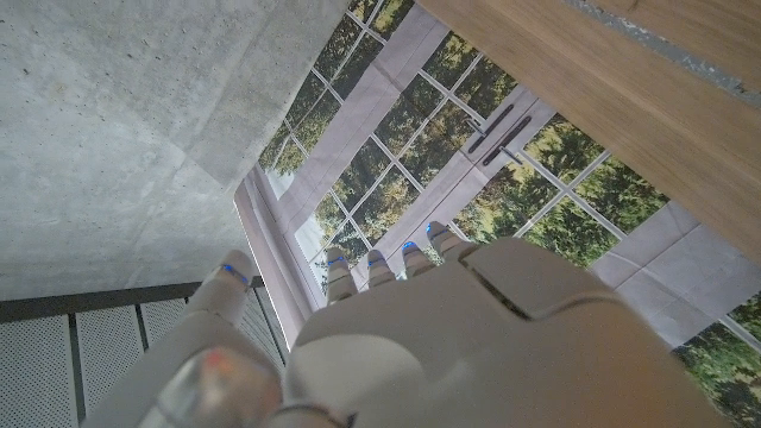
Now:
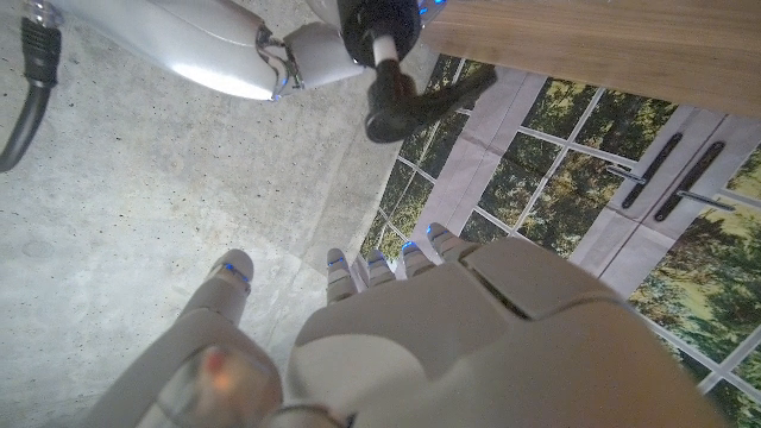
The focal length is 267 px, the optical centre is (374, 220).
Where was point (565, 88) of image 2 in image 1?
[459, 45]
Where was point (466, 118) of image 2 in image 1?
[381, 47]
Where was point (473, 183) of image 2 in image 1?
[374, 112]
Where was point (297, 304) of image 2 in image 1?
[178, 204]
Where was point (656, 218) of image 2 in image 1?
[484, 163]
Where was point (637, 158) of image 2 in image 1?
[486, 117]
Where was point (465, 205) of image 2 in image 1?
[364, 130]
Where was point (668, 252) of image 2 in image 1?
[483, 188]
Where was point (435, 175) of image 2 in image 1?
[344, 96]
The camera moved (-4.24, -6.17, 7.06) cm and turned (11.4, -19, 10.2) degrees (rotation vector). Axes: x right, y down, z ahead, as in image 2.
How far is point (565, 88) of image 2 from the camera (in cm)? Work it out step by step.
Same point in image 1: (459, 45)
Lens distortion: small, but non-square pixels can throw off triangulation
Depth ≈ 55.6 cm
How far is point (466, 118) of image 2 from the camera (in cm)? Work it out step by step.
Same point in image 1: (381, 47)
Lens distortion: small, but non-square pixels can throw off triangulation
Depth ≈ 74.2 cm
